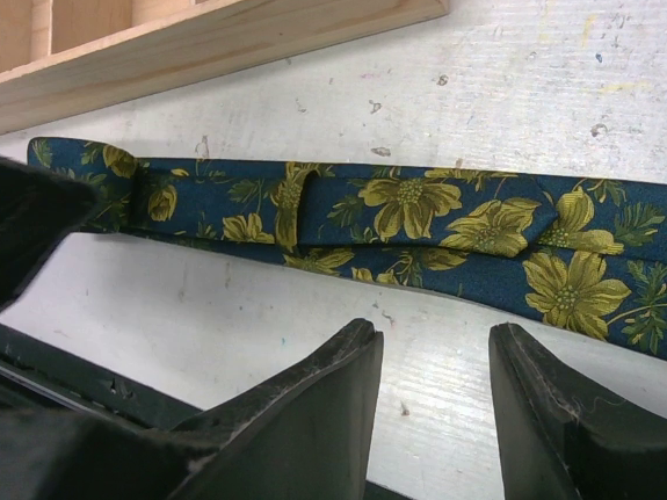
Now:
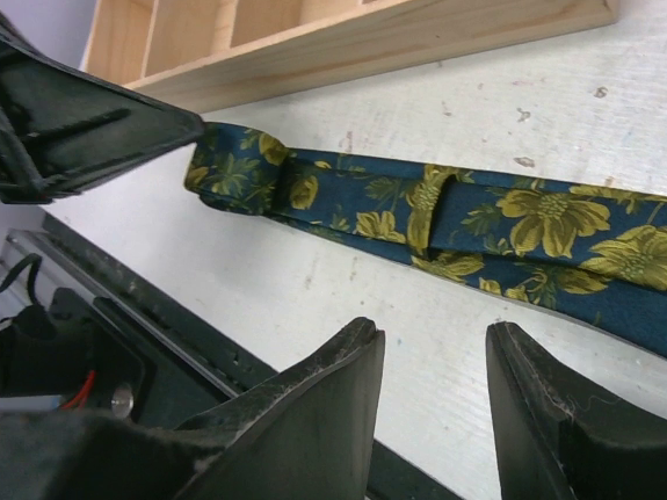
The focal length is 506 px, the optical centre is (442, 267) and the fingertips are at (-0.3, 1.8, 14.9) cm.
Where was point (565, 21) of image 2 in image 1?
[402, 14]
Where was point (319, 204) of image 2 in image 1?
[181, 214]
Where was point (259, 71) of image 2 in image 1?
[91, 77]
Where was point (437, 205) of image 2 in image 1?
[301, 202]
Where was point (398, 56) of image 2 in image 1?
[244, 55]
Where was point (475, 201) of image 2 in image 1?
[337, 194]
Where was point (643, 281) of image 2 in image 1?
[495, 251]
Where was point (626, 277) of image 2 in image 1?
[481, 249]
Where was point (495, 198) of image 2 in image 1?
[357, 189]
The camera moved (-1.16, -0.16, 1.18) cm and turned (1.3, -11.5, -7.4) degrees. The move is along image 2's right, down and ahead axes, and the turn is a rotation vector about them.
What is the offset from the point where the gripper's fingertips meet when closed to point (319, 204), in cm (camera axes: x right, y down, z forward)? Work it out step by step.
Match in image 1: (181, 214)
Lens distortion: small, but the parallax is too slight for a reliable depth
Depth by eye ≈ 29.4 cm
Right of the camera = (x - centre x) * depth / focal length = (319 - 442) * 29.4 / 506 = -7.1 cm
Down from the camera = (y - centre y) * depth / focal length = (204 - 267) * 29.4 / 506 = -3.7 cm
Offset = (right, down, depth) - fingertips = (-7.1, -3.7, 29.4) - (-0.3, 1.8, 14.9) = (-6.8, -5.5, 14.5) cm
If I closed now, would that point be between the fingertips? no
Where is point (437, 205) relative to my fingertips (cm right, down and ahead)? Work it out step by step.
Match in image 1: (301, 202)
Lens distortion: small
With the camera's turn undone = (301, 202) rotated by (-1.3, 11.5, 7.4) degrees = (414, 205)
Shift in x = 414 - 437 = -23 px
Pixels from centre = 414 - 442 = -28 px
Depth = (focal length * move right - pixels from centre * move ahead) / shift = (506 * (-1.16) - (-28) * 1.18) / (-23) = (-586.96 - (-33.04)) / (-23) = -553.92 / (-23) = 24.1 cm
Right of the camera = (x - centre x) * depth / focal length = (437 - 442) * 24.1 / 506 = -0.2 cm
Down from the camera = (y - centre y) * depth / focal length = (205 - 267) * 24.1 / 506 = -3.0 cm
Offset = (right, down, depth) - fingertips = (-0.2, -3.0, 24.1) - (-0.3, 1.8, 14.9) = (0.1, -4.8, 9.2) cm
If I closed now, would that point be between the fingertips? no
